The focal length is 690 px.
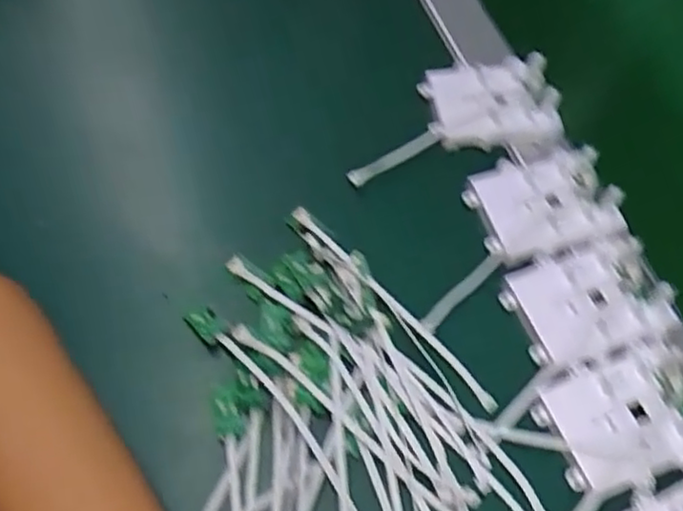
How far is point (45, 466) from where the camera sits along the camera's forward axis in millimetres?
293

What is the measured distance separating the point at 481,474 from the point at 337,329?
107mm

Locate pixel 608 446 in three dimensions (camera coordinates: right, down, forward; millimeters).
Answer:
(140, 100, 364)

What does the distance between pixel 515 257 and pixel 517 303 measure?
0.030 meters

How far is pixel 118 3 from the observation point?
57.4cm

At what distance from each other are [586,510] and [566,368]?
7.4cm

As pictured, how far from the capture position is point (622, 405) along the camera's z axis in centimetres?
37.4

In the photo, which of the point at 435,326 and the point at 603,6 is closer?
the point at 435,326

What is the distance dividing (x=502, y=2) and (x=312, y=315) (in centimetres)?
70.1

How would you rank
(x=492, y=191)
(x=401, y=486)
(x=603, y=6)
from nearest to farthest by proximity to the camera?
(x=401, y=486)
(x=492, y=191)
(x=603, y=6)

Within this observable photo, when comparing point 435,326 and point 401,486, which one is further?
point 435,326

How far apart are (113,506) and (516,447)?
0.662 feet

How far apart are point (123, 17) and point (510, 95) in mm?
330

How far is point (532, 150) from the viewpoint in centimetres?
47.4

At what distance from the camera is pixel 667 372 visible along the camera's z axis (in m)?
0.374

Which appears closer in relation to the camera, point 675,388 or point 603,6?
point 675,388

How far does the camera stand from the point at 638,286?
0.403m

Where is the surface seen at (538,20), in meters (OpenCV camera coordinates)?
(0.274, -0.327, 0.966)

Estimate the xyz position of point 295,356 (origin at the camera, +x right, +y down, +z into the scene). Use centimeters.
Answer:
(-2.5, 5.5, 38.2)

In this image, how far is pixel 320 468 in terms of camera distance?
35.5 centimetres

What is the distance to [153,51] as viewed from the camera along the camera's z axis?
609 mm

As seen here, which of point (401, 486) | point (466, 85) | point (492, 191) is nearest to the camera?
point (401, 486)

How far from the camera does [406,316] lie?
39.6cm
